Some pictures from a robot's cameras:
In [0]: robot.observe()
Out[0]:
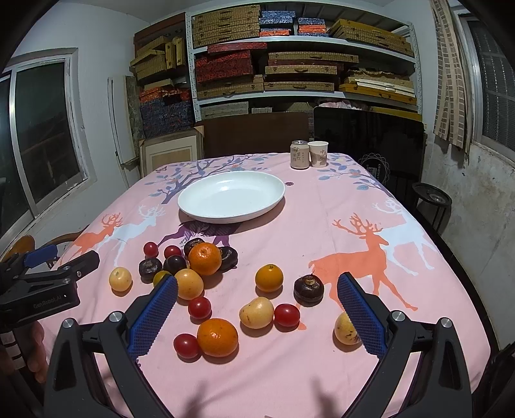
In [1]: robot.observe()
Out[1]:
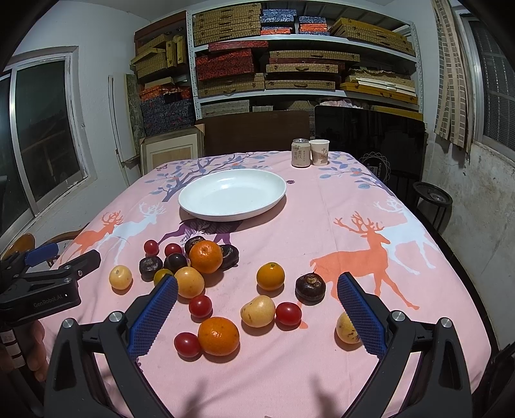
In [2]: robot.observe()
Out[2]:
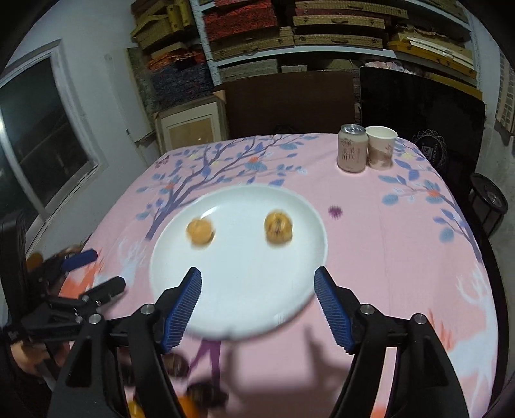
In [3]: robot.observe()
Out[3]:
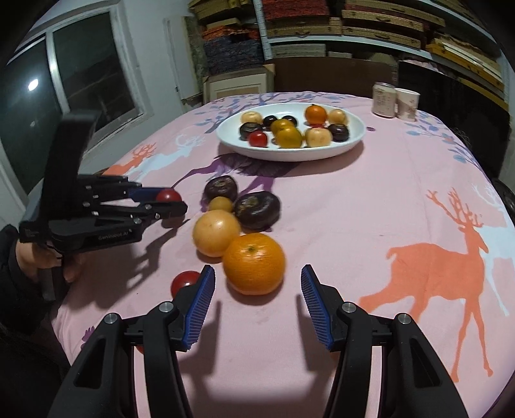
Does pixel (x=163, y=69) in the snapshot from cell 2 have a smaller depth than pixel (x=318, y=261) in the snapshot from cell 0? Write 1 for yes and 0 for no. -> 0
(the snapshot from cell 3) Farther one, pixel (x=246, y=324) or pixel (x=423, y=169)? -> pixel (x=423, y=169)
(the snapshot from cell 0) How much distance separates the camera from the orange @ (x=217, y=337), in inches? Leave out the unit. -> 6.8
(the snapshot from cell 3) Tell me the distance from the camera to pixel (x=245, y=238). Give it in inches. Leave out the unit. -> 5.6
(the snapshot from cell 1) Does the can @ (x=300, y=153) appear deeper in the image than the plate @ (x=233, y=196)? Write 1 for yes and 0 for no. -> 1
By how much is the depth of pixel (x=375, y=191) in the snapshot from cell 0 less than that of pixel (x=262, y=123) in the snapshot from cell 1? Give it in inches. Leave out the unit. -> 36.6
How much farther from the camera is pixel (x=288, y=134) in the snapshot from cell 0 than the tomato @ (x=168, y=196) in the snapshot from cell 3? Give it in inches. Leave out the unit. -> 47.5
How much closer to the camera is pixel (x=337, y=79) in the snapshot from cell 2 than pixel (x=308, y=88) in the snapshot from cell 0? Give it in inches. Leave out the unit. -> 12.9
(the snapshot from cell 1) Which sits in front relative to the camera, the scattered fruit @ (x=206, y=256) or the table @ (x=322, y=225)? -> scattered fruit
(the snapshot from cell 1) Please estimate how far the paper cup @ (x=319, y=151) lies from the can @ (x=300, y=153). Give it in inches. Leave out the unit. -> 2.7
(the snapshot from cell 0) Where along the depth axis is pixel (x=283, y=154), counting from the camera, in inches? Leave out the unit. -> 31.2
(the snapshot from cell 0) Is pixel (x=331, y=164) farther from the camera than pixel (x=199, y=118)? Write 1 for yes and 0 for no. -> 0
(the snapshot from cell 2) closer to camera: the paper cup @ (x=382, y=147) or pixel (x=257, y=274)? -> pixel (x=257, y=274)
